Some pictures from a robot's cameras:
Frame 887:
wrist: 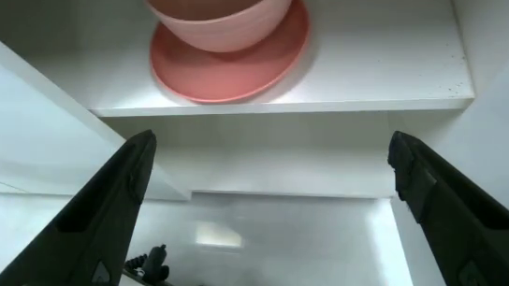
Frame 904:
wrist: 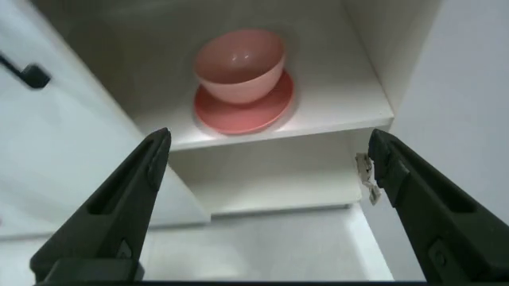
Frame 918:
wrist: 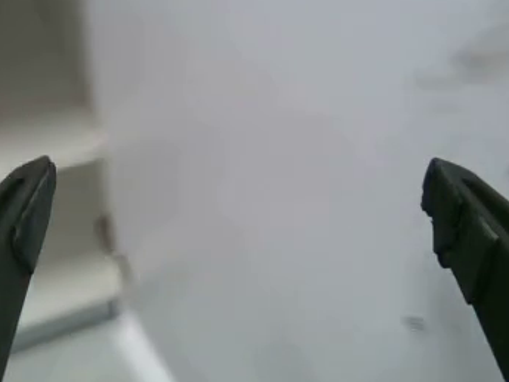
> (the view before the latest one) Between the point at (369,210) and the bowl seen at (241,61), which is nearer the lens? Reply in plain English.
The bowl seen at (241,61), I think.
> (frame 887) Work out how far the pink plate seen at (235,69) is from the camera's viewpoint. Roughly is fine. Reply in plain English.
Somewhere near 0.29 m.
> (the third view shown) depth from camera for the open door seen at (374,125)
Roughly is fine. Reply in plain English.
The depth is 0.21 m.
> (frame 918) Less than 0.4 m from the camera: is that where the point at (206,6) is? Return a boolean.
True
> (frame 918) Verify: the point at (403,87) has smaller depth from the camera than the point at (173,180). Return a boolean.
True
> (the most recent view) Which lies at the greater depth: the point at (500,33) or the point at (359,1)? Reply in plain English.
The point at (359,1), by depth.
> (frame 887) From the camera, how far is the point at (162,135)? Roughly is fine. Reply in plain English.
That's 0.63 m.
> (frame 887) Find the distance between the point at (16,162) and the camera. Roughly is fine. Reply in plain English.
The point at (16,162) sits about 0.41 m away.
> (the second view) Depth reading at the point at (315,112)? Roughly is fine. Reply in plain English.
0.39 m or so.
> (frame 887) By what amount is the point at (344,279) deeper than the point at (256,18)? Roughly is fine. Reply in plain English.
Around 0.33 m deeper.
